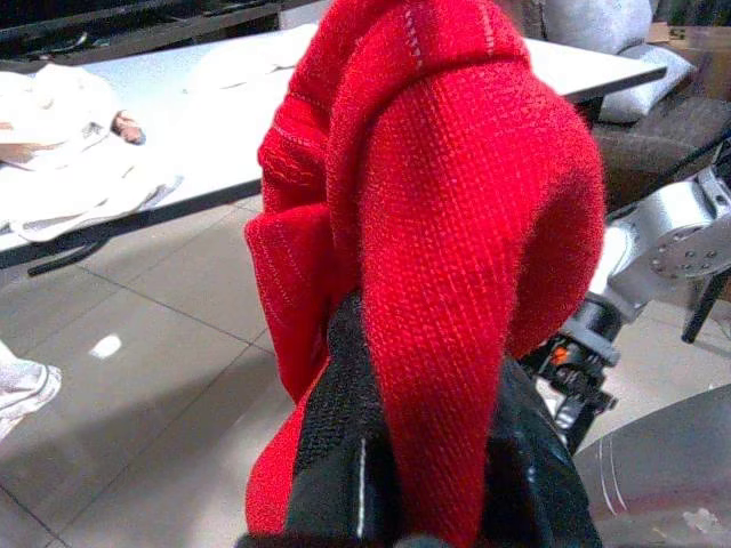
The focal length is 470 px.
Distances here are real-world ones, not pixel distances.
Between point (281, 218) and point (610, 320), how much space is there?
0.938 feet

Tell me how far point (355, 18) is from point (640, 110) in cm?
133.4

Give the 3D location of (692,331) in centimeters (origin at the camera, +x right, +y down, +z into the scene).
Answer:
(83.9, 13.0, 117.1)

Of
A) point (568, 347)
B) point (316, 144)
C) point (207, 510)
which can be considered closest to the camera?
point (316, 144)

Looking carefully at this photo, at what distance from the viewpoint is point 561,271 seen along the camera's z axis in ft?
0.233

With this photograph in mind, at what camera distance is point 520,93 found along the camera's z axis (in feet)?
0.174

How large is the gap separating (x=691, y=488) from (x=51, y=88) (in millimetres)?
686

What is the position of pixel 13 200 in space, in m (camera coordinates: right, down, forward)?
(-0.302, -0.069, 0.386)

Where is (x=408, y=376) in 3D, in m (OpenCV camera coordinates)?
(0.005, 0.011, 0.055)

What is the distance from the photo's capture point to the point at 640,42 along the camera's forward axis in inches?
50.26

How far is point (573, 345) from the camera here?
303 mm

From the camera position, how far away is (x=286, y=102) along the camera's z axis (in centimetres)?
9.4

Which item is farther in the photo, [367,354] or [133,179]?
[133,179]

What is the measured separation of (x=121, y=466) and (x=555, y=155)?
109.3 cm

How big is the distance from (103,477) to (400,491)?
1073 mm

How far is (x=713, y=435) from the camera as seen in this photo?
11.11 inches

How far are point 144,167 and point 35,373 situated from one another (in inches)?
7.57

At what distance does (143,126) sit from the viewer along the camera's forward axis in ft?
1.828

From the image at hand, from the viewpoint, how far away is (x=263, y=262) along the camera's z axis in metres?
0.107

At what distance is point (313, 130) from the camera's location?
0.293 feet

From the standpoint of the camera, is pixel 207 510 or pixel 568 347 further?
pixel 207 510

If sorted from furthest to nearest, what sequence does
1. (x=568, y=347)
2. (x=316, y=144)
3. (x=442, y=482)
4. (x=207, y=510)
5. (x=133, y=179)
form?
(x=207, y=510) > (x=133, y=179) > (x=568, y=347) > (x=316, y=144) > (x=442, y=482)

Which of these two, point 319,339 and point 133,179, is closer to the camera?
point 319,339
